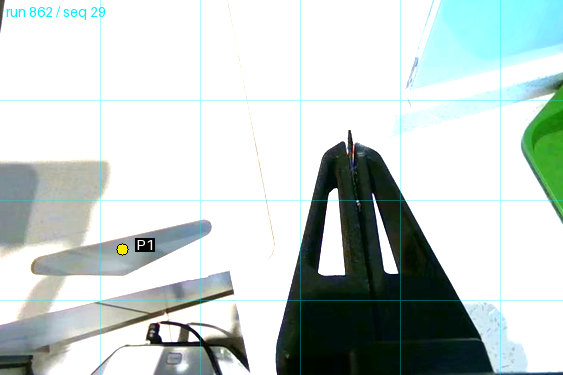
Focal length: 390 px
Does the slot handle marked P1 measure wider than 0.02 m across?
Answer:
yes
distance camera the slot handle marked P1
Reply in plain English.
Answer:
It's about 0.315 m away.
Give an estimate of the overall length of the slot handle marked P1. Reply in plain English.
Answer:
Best guess, 0.133 m.
